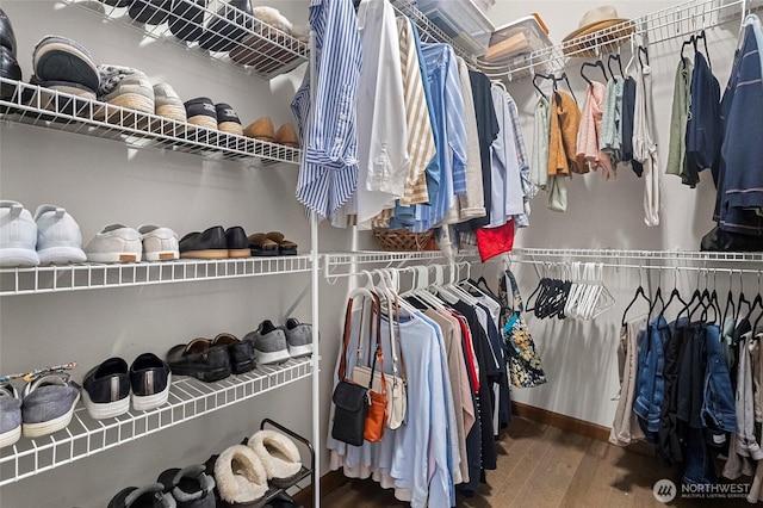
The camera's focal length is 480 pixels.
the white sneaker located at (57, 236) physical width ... 0.11 m
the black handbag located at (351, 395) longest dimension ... 0.53 m
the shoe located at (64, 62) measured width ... 0.10 m
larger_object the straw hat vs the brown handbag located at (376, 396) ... the brown handbag
